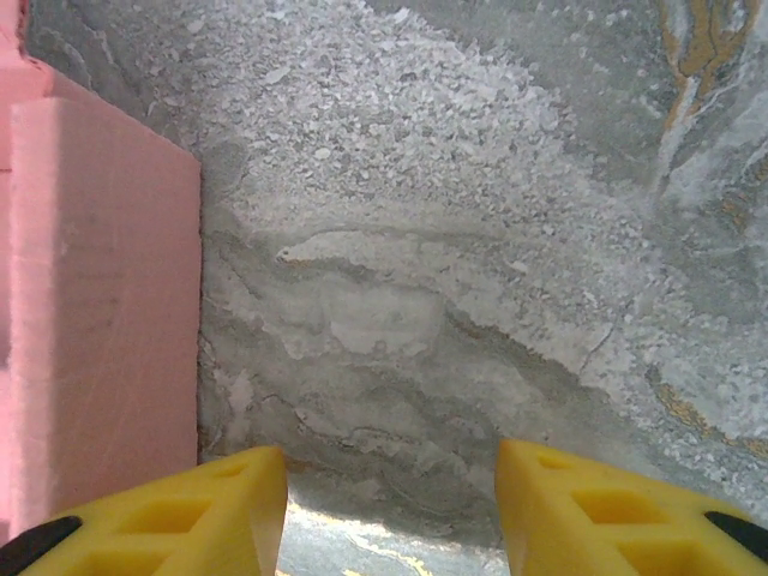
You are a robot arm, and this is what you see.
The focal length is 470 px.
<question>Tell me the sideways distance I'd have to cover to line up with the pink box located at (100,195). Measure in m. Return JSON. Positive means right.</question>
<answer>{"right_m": -0.047}</answer>
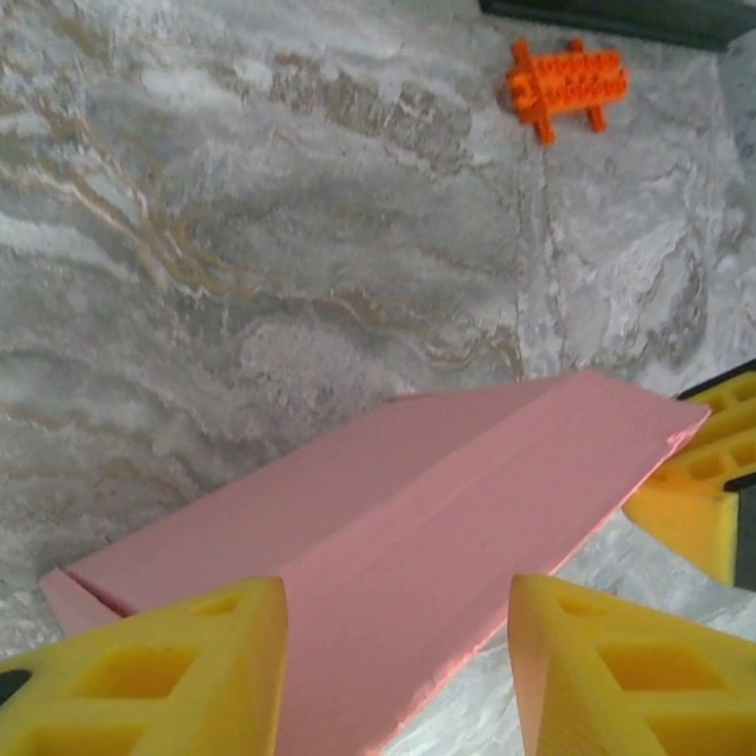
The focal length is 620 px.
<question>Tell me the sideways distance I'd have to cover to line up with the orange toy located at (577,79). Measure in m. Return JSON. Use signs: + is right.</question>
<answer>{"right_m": 0.107}</answer>
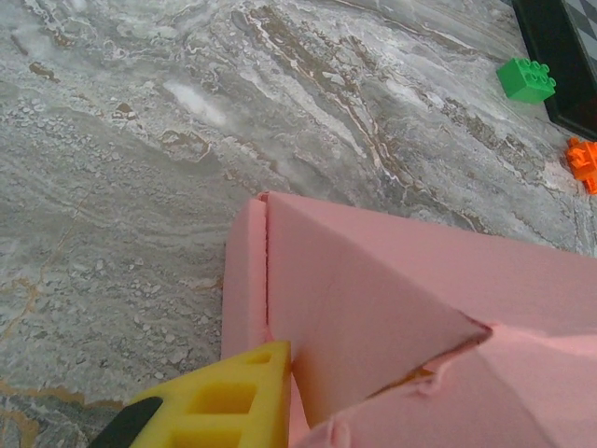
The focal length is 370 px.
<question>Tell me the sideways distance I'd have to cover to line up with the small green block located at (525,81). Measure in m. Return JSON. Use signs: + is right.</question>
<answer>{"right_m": 0.194}</answer>
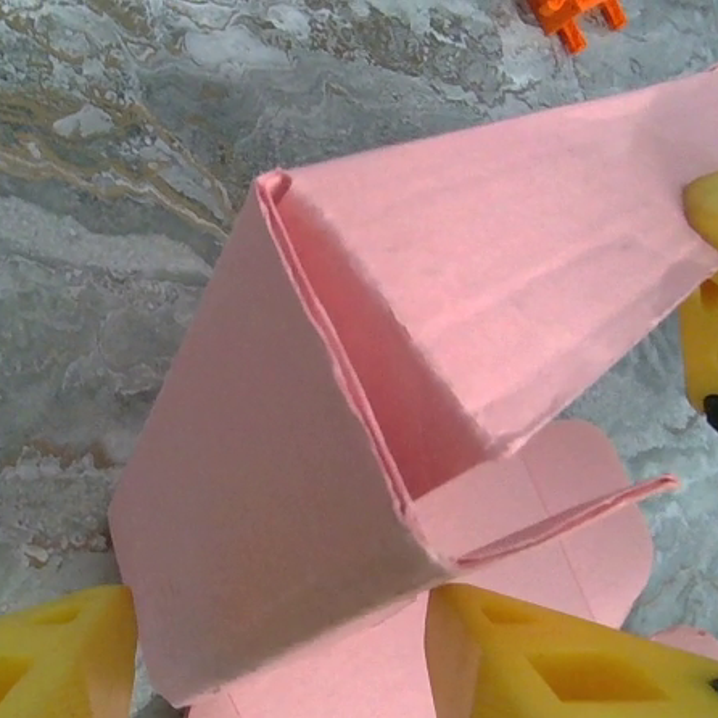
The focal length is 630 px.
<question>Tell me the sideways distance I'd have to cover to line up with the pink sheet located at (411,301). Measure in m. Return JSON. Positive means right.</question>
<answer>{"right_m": 0.014}</answer>
